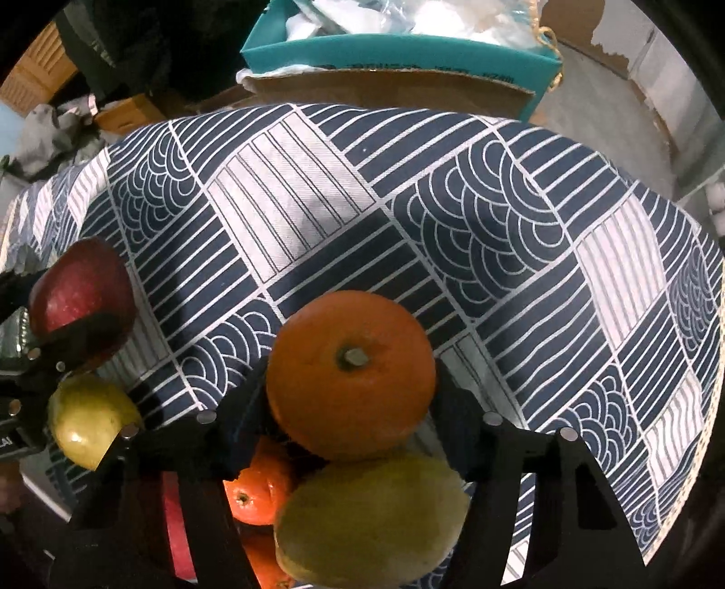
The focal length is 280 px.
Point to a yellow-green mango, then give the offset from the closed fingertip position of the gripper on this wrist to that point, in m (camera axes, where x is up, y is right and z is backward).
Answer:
[372, 521], offset (-0.036, 0.006, 0.062)

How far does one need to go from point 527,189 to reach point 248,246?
0.149 metres

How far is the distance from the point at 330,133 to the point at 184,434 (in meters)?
0.142

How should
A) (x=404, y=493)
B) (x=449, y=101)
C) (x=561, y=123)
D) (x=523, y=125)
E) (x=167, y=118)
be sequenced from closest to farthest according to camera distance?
(x=404, y=493) < (x=523, y=125) < (x=449, y=101) < (x=561, y=123) < (x=167, y=118)

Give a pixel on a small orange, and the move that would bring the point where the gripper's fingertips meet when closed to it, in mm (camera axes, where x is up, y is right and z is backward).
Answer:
(254,494), offset (-46, -40, 42)

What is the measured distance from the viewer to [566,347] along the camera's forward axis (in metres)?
0.113

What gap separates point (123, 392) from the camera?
0.121 metres

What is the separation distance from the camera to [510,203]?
0.117m

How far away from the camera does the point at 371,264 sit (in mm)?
134

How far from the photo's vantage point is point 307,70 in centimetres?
22.7

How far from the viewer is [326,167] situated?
5.13 inches

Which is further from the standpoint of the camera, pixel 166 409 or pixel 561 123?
pixel 561 123

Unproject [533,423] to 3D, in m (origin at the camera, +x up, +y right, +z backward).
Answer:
(-0.069, 0.096, -0.112)

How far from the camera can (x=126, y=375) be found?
136 millimetres

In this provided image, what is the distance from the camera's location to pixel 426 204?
0.127m

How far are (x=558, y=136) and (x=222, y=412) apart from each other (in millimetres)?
209

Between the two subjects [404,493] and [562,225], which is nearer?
[404,493]

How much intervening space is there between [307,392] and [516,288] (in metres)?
0.107

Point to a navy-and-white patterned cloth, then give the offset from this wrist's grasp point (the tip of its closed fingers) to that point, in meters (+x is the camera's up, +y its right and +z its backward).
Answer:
[453,218], offset (0.073, 0.049, 0.004)

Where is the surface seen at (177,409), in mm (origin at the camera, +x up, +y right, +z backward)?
(-70, -104, -135)
